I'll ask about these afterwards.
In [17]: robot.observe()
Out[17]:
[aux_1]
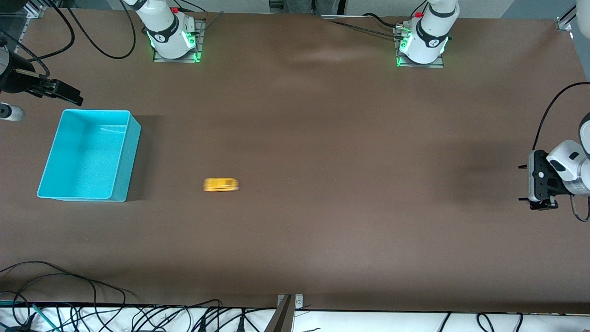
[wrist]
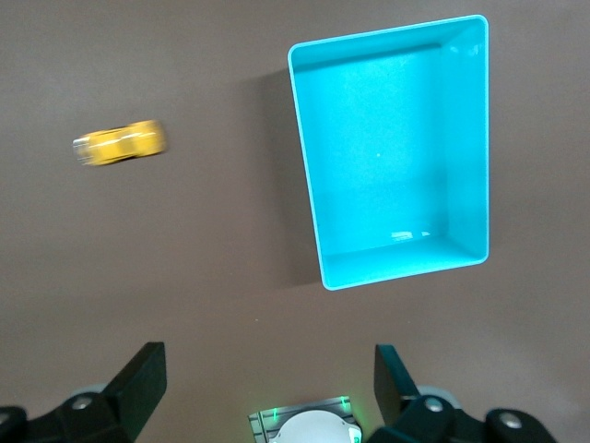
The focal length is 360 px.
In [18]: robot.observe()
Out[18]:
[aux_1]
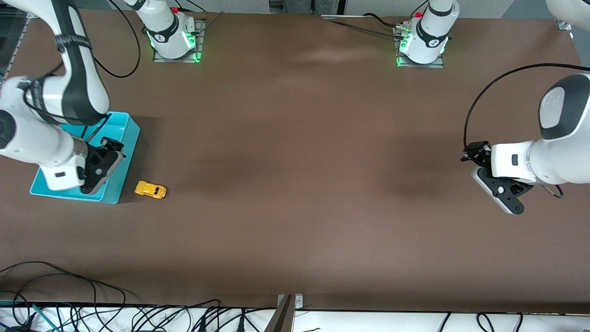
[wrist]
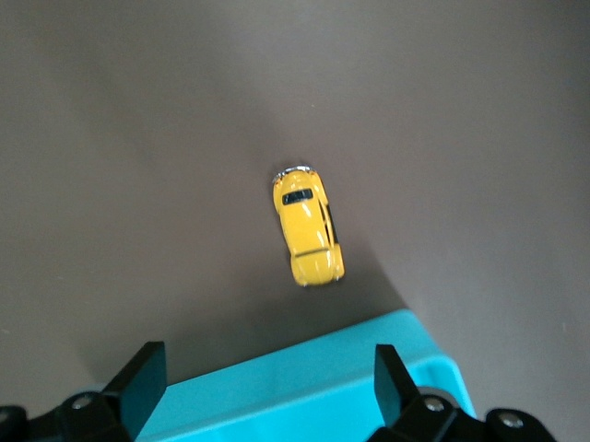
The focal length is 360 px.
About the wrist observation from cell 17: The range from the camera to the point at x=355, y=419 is 68.3 cm.
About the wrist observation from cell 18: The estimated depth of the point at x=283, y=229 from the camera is 32.1 cm.
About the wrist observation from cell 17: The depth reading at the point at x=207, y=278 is 58.8 cm.
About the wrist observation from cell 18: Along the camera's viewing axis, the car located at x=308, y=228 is 31.2 cm out.
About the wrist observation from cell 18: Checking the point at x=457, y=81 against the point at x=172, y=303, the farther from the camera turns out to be the point at x=172, y=303.
